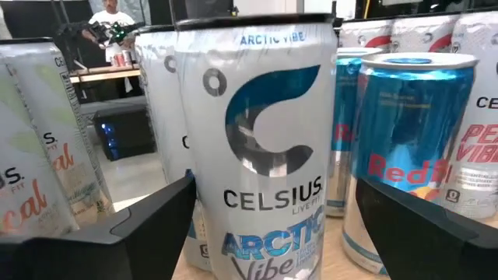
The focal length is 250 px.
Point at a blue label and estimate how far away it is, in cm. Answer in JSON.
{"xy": [344, 101], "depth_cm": 16.5}
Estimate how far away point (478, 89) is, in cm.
15.9
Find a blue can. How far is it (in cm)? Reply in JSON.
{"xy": [405, 132], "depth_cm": 12.0}
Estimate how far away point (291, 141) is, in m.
0.083
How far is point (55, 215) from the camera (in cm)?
12.7
